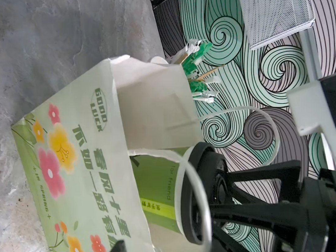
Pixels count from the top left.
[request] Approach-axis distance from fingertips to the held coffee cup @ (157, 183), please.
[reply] ~8.7 centimeters
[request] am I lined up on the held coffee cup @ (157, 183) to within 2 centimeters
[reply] no
